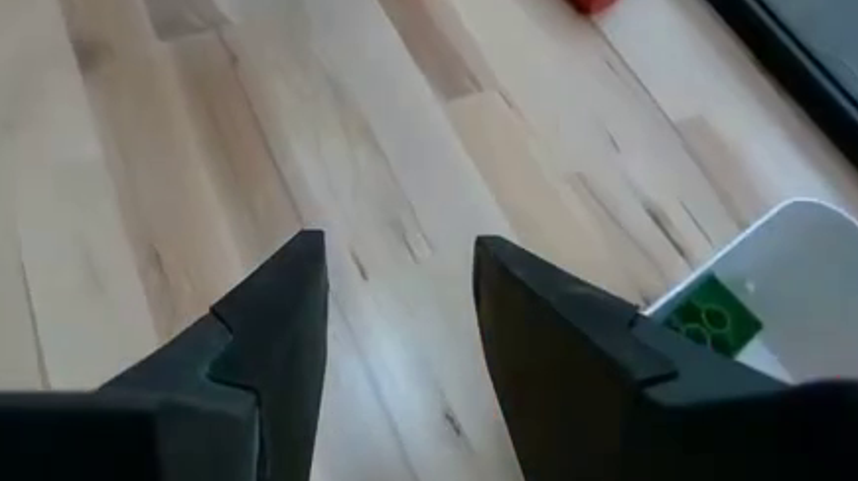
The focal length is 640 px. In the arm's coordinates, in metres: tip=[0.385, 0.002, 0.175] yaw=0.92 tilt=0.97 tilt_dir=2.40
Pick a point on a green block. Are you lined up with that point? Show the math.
Green block: pixel (715, 314)
Spot straight below the gripper: (310, 449)
Offset right in the picture ≈ 0.177 m
Offset up in the picture ≈ 0.055 m
Picture right, in the arm's axes = (cos(yaw), sin(yaw)) = (cos(0.92), sin(0.92)) = (0.606, 0.796)
Picture up, in the arm's axes = (-sin(yaw), cos(yaw)) = (-0.796, 0.606)
Move = offset right × picture right + offset up × picture up = 0.177 × (0.606, 0.796) + 0.055 × (-0.796, 0.606) = (0.063, 0.174) m
Target = tip + move = (0.385, 0.002) + (0.063, 0.174) = (0.448, 0.176) m
Length of the move = √(0.063² + 0.174²) = 0.185 m
Lined up (within 0.02 m)? 0.185 ≥ 0.02, so no
